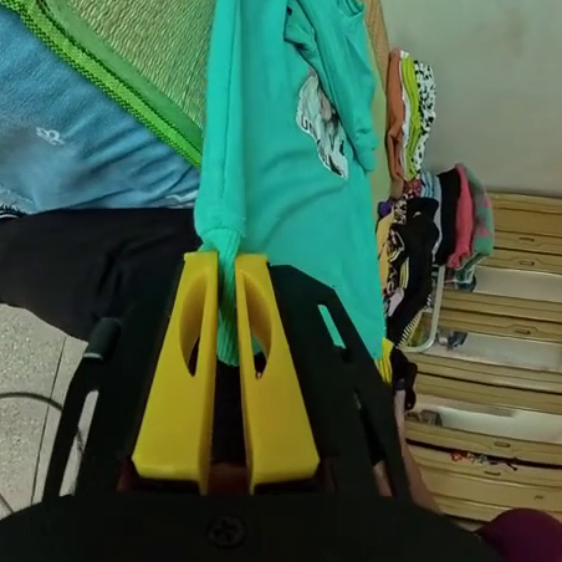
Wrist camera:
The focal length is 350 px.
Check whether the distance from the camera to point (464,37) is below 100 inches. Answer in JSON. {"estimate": true}
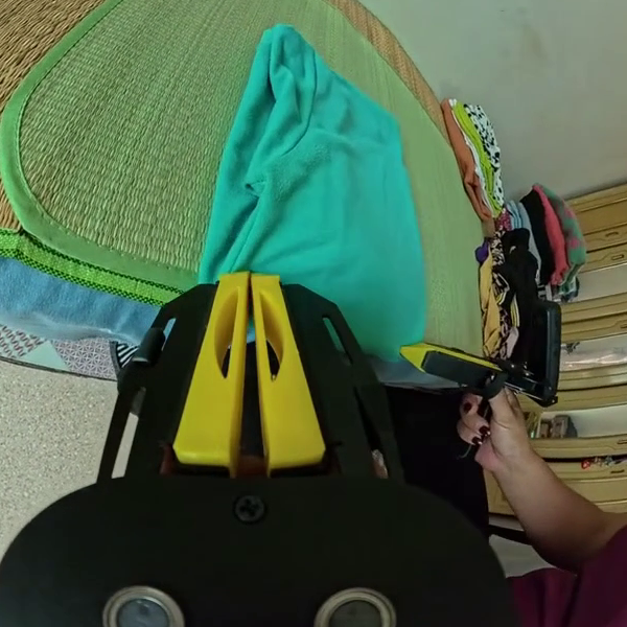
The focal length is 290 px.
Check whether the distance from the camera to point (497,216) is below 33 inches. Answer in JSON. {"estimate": false}
